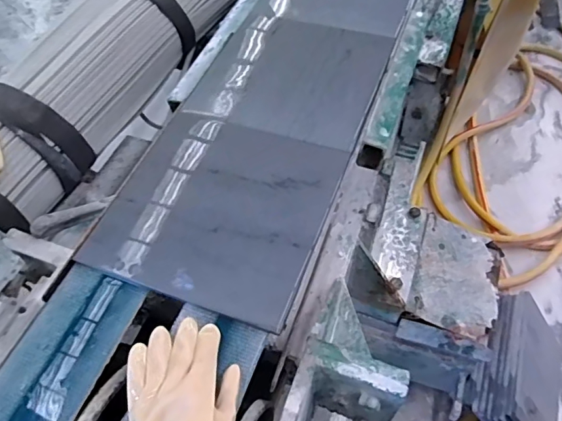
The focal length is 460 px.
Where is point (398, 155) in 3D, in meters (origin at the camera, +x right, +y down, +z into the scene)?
(0.282, -0.133, 1.116)

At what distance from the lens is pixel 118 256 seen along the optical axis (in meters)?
0.622

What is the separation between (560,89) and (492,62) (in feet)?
2.306

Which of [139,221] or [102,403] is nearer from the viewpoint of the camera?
[102,403]

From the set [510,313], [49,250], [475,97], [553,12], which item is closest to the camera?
[49,250]

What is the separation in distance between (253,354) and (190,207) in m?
0.225

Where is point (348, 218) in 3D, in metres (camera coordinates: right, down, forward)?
(0.119, 0.013, 0.817)

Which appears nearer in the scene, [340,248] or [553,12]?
[340,248]

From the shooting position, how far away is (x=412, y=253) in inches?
38.56

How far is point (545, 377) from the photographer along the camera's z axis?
1106mm

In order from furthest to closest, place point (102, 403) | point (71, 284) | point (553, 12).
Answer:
point (553, 12), point (71, 284), point (102, 403)

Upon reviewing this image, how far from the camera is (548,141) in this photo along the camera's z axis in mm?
1609

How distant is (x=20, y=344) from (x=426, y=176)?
47.39 inches

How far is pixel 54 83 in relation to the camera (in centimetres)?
89.3

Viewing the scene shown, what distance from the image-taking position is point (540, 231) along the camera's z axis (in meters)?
1.419

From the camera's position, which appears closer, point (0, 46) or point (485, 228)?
point (485, 228)

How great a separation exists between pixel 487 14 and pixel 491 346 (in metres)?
0.766

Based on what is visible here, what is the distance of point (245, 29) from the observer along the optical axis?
34.32 inches

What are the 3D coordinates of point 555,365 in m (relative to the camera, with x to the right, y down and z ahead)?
(0.697, 0.396, 1.182)

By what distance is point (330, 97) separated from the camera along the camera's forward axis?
30.37 inches

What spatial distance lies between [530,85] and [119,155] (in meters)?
1.495

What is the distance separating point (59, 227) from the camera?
71.3 cm

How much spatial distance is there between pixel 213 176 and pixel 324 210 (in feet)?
0.561
